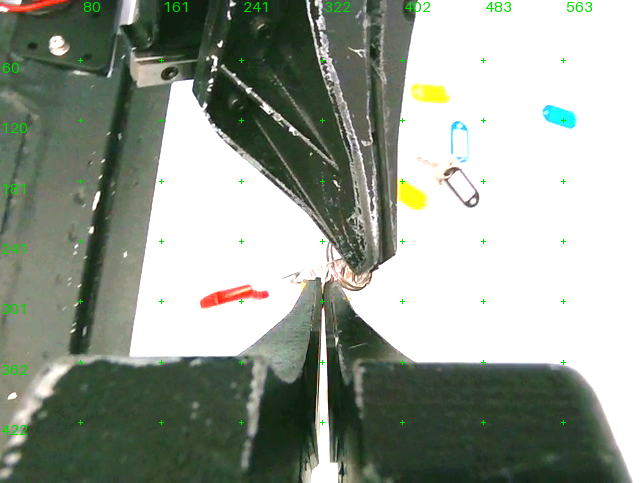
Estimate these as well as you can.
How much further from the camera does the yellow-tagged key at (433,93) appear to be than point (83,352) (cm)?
10.9

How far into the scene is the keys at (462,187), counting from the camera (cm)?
39.8

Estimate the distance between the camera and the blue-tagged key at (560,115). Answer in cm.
45.0

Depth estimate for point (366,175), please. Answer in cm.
12.2

